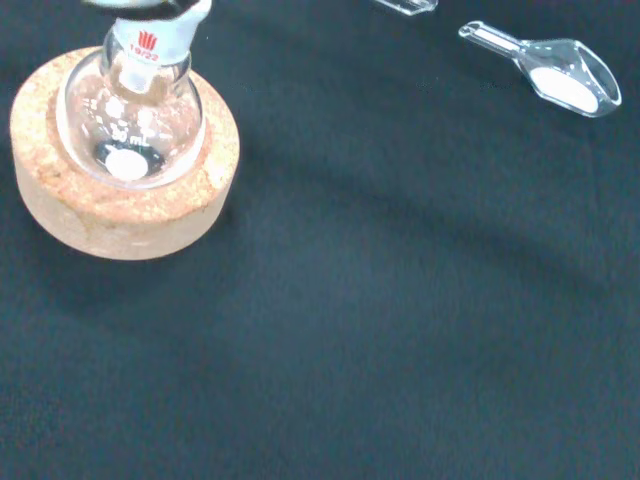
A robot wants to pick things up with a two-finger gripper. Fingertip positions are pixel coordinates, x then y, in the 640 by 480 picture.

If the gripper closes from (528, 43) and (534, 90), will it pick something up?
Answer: Yes

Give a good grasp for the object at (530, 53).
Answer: [[539, 37], [545, 104]]

